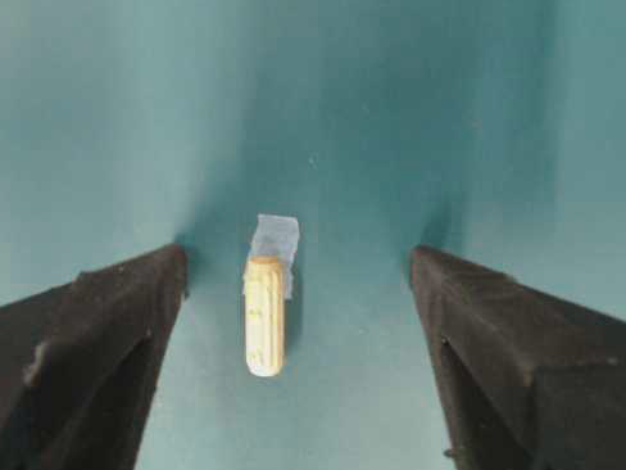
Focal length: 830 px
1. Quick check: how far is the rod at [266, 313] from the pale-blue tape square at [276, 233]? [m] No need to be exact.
0.02 m
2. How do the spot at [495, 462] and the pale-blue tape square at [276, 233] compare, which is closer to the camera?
the spot at [495, 462]
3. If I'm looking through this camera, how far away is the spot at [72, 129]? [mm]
178 mm
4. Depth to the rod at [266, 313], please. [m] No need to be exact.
0.18 m
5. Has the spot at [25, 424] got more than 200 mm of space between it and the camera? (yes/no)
no
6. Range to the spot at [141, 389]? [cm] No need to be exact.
13 cm
